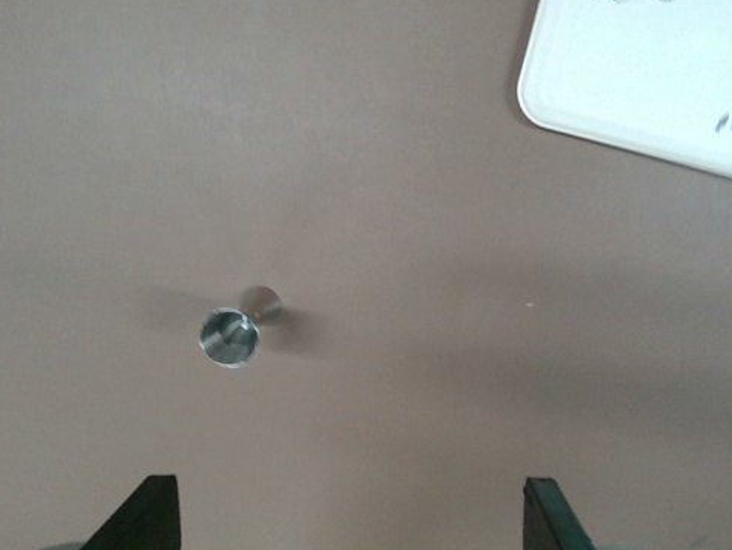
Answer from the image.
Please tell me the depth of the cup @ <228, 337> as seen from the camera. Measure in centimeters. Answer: 48.1 centimeters.
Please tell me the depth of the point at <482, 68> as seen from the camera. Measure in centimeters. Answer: 53.5 centimeters.
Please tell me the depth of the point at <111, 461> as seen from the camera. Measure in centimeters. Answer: 61.7 centimeters.
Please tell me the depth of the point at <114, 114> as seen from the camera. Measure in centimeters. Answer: 55.8 centimeters.
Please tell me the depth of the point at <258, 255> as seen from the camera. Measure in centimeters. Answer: 57.4 centimeters.
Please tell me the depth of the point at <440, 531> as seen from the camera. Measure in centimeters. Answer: 61.2 centimeters.
